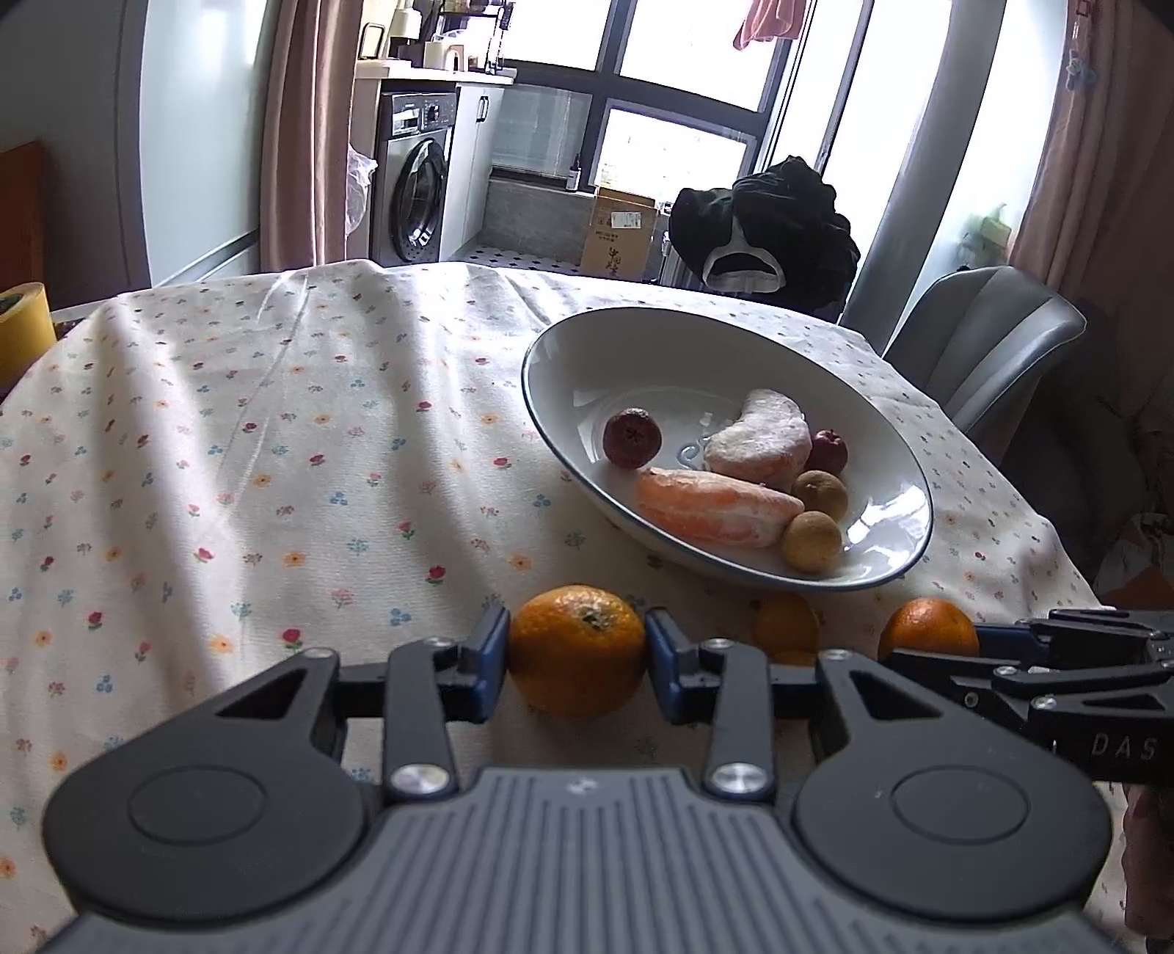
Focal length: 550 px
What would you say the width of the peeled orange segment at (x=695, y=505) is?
about 2.8cm

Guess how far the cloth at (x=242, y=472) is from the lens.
about 20.3cm

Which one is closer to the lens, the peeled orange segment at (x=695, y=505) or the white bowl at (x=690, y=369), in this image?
the peeled orange segment

